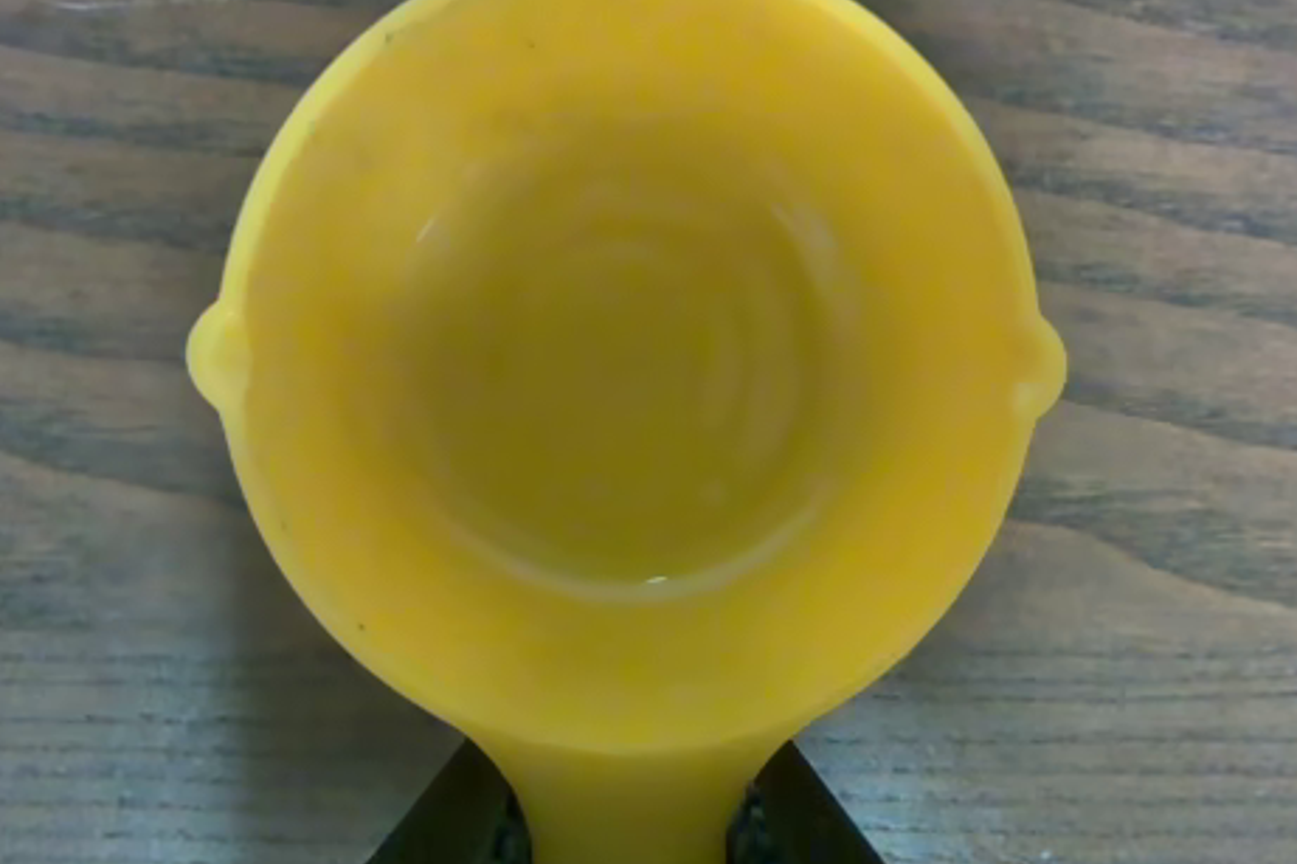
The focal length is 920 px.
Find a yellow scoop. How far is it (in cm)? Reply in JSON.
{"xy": [625, 350], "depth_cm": 9.6}
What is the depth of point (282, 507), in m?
0.08
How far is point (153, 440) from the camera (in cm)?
10.4
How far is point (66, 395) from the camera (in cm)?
10.3
